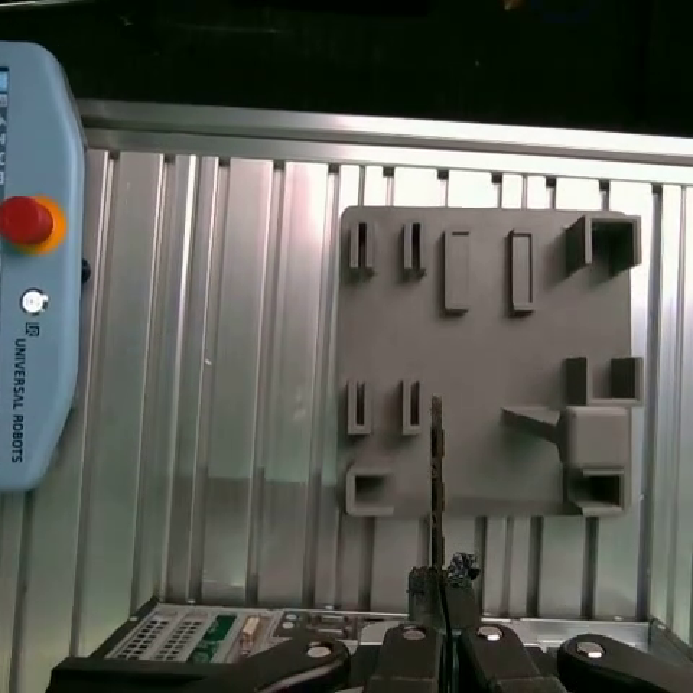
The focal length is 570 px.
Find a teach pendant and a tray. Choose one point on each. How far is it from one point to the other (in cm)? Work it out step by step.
Teach pendant: at (0, 276), depth ≈ 36.7 cm
Tray: at (491, 289), depth ≈ 40.3 cm
Gap across the image ≈ 32.3 cm
Depth gap = 40.3 − 36.7 = 3.6 cm
Total distance = √(gap across the image² + depth gap²) = √(32.3² + 3.6²) = 32.5 cm
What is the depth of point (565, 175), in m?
0.416
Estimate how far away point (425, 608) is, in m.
0.146
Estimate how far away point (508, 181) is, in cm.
41.4
